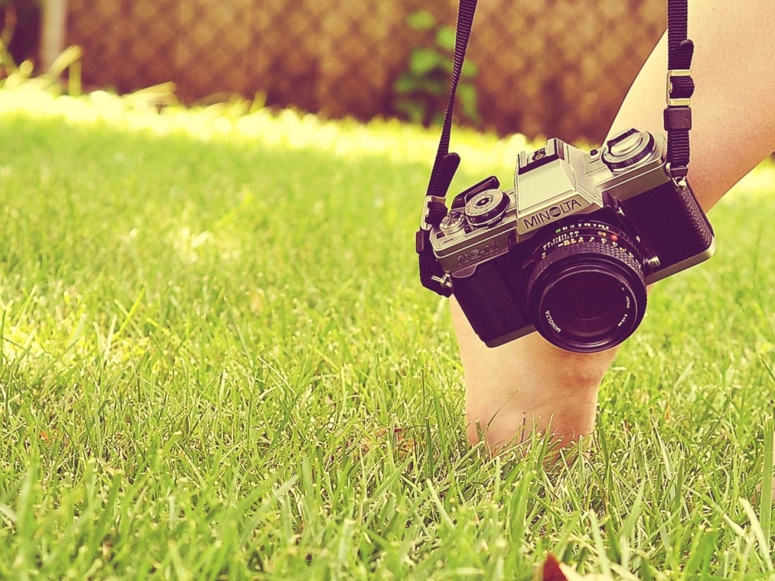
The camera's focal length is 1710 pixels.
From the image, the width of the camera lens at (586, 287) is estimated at seven centimetres.
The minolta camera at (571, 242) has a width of thirteen centimetres.
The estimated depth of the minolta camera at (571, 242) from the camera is eighty-four centimetres.
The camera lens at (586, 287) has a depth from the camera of eighty-five centimetres.
